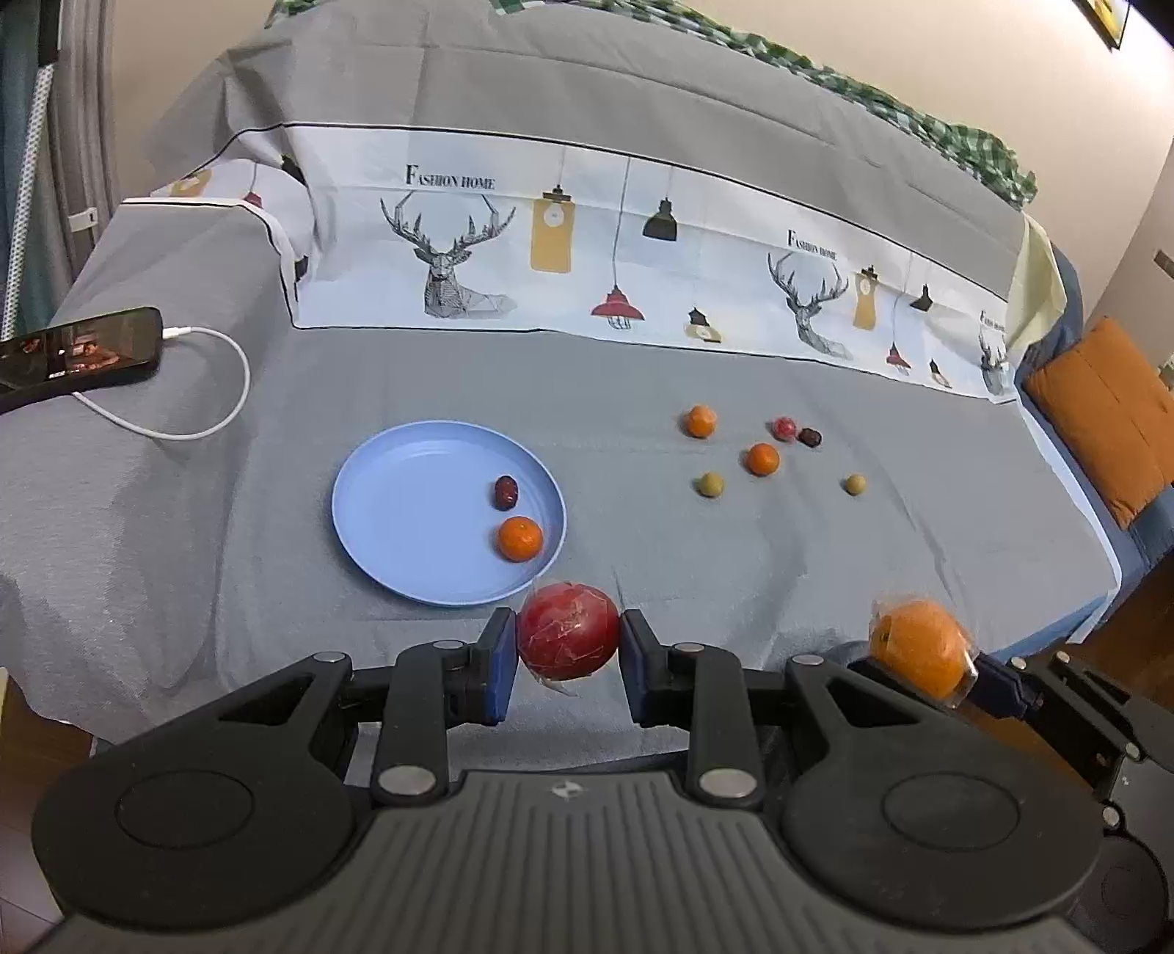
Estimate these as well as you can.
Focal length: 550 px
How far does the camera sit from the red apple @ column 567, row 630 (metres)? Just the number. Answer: 0.129
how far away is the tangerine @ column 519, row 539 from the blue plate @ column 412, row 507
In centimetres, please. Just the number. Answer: 9.9
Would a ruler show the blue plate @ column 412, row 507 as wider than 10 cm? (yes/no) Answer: Yes.
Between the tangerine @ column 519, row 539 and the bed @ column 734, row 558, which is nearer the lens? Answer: tangerine
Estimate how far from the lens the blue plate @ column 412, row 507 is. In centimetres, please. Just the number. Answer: 45.2
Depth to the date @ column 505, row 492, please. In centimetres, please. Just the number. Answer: 47.4
